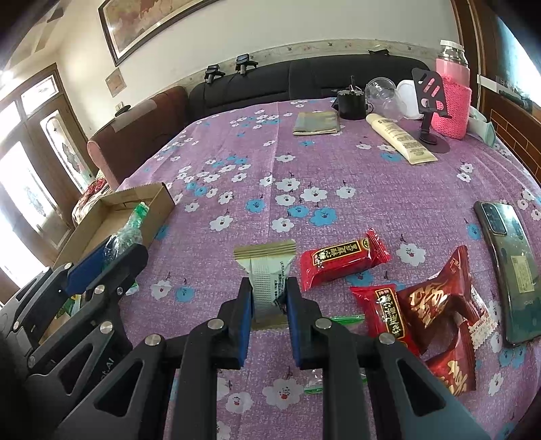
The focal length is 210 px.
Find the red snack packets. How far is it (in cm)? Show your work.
Position in the image: (342, 259)
Endpoints: (336, 245), (347, 275)
Span in the image = sqrt((347 - 336)**2 + (275 - 245)**2) = 32 px
True span ~ 2.3 cm
Distance from the camera = focal length * true span / span in the image = 210 * 2.3 / 32 = 15.1 cm
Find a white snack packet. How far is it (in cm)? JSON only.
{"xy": [267, 271], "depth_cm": 11.0}
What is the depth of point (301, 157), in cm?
27.4
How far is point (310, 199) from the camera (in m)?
0.213
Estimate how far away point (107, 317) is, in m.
0.067
